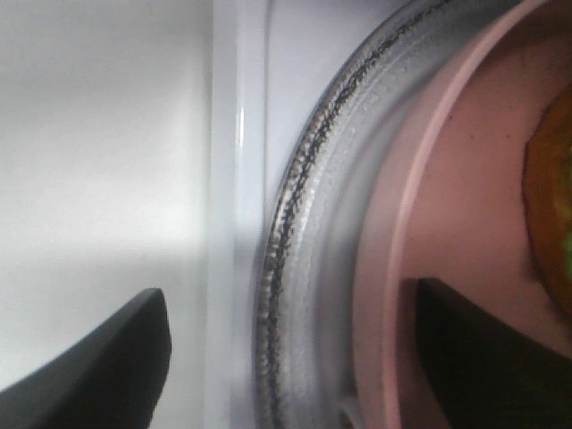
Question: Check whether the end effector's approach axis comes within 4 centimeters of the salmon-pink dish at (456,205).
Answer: no

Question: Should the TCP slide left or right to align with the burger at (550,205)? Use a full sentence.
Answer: With the gripper as reference, the burger at (550,205) sits to the right.

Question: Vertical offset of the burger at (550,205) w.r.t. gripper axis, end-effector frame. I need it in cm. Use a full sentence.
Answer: The gripper's vertical error to the burger at (550,205), expressed in its own frame, is 2.3 centimeters up.

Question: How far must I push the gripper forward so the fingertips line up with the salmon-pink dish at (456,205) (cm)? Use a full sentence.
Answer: The gripper's remaining advance to be level with the salmon-pink dish at (456,205) is 2.5 centimeters.

